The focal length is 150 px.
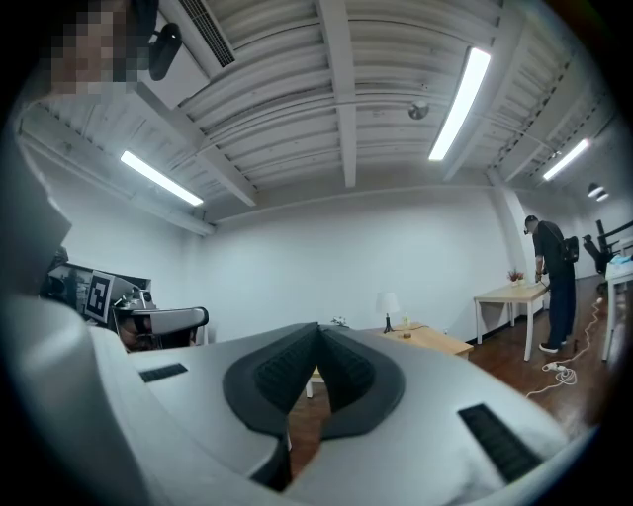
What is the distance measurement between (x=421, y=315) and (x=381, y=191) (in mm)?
1570

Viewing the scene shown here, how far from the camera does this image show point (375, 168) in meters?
1.75

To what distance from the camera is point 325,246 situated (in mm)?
1835

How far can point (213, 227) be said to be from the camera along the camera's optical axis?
7.628 ft

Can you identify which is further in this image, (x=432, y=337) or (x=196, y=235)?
(x=196, y=235)

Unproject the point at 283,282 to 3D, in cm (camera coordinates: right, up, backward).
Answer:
(-41.4, -44.4, -186.5)

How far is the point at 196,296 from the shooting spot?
212.9 cm

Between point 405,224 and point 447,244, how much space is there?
0.60 metres

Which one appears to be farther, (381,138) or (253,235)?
(253,235)

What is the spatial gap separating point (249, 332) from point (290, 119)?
2560 mm

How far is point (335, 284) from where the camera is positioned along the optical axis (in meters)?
1.71

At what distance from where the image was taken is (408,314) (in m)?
1.45

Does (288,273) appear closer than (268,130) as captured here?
No

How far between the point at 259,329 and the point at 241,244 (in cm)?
125.0

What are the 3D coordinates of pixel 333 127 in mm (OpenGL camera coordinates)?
(180, 1193, -1258)

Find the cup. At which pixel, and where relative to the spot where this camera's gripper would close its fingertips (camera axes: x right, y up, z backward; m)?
[406,334], offset (0.581, -0.496, -0.674)

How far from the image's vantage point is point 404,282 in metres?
1.53

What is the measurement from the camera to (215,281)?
2.11m
